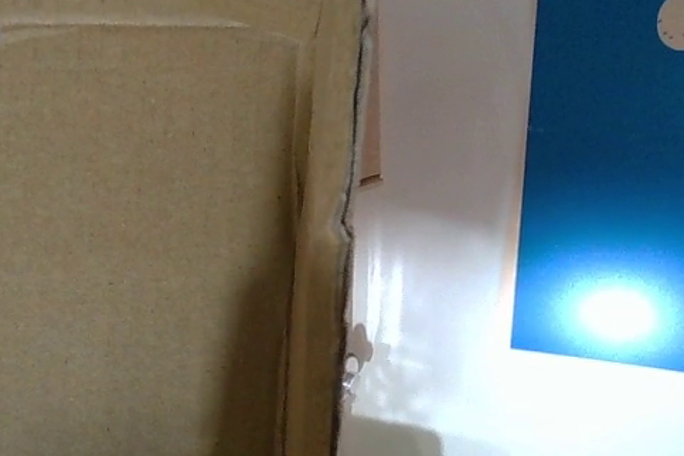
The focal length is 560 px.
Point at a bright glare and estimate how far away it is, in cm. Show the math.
Pixel: (618, 315)
Endpoints: (618, 288), (618, 342)
Size in the image = 342 - 288 = 54 px
Actual size ≈ 4.0 cm
Distance from the camera = focal length * actual size / size in the image = 560 * 4.0 / 54 = 41.5 cm
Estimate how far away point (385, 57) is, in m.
0.434
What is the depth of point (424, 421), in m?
0.489
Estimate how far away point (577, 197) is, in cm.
39.5
